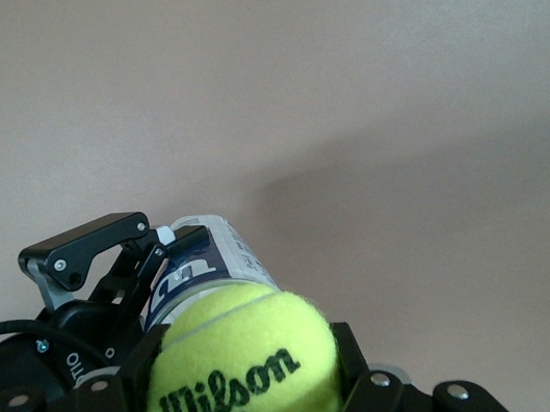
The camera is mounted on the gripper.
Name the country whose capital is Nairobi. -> Kenya
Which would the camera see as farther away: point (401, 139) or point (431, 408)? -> point (401, 139)
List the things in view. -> tennis ball, can, black gripper, plain pale surface
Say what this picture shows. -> It shows a tennis ball and a can by a black gripper, against a plain pale background.
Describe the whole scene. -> A bright yellow-green Wilson tennis ball sits at the bottom of the view between the black jaws of a gripper, with a white and dark blue can just behind it. The rest of the view is a plain, pale greyish-beige surface with a soft shadow across it.
